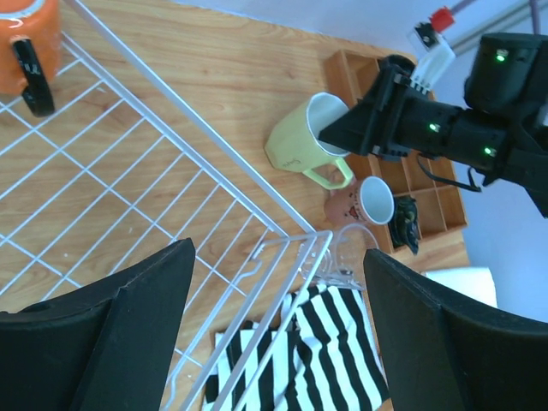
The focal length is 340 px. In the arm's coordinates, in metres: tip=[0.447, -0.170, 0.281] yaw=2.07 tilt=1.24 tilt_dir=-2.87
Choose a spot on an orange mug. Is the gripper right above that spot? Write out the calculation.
Orange mug: at (19, 20)
Going straight down, the gripper lands at: (147, 282)
Offset right in the picture: about -0.136 m
Offset up in the picture: about 0.158 m
Picture right, in the arm's axes = (cos(yaw), sin(yaw)) = (cos(2.07), sin(2.07)) = (-0.479, 0.878)
Picture up, in the arm's axes = (-sin(yaw), cos(yaw)) = (-0.878, -0.479)
Move = offset right * picture right + offset up * picture up = -0.136 * (-0.479, 0.878) + 0.158 * (-0.878, -0.479) = (-0.074, -0.195) m
New position = tip + move = (0.447, -0.170) + (-0.074, -0.195) = (0.373, -0.365) m
Distance to move = sqrt((-0.074)^2 + (-0.195)^2) = 0.209 m
Lined up (within 0.02 m)? 0.209 >= 0.02, so no
